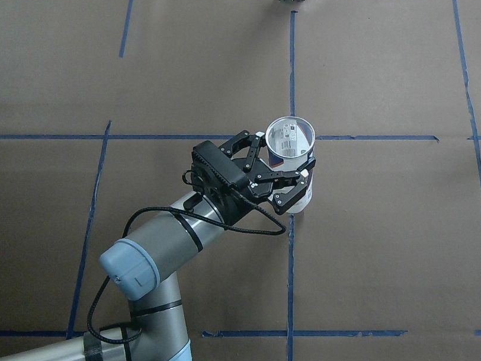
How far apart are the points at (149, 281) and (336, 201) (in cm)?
43.0
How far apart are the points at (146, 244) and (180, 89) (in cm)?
52.0
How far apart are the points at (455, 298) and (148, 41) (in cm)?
87.5
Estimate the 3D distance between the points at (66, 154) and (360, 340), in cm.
71.3
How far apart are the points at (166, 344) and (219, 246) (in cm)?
24.9
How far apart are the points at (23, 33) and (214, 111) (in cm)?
50.8
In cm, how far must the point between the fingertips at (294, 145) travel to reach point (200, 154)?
18.5
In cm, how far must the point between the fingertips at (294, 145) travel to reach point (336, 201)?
22.1
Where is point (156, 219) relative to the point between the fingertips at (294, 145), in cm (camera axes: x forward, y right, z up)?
-12.7, -17.9, -10.9
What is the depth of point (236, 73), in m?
0.953
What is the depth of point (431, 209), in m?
0.845
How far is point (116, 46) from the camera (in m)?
0.977
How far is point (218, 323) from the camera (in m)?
0.760
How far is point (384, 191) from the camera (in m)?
0.856
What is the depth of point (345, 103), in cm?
92.9
